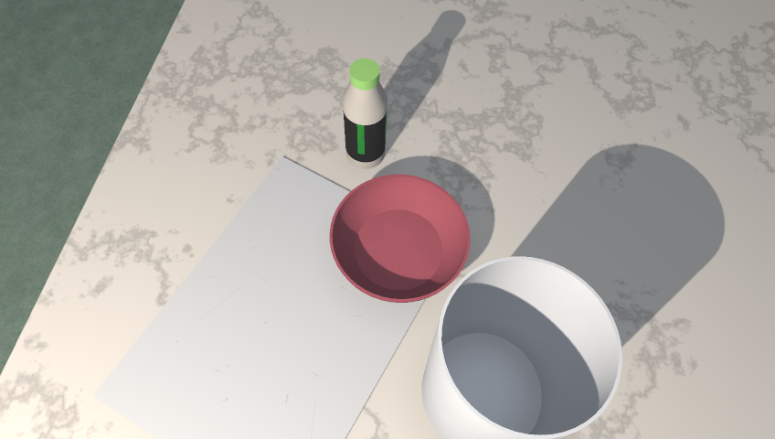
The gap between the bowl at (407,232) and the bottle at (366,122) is 4.0 cm.
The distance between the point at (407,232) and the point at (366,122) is 13.1 cm.
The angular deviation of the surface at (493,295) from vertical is 1°.
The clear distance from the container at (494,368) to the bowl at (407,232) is 3.8 cm.
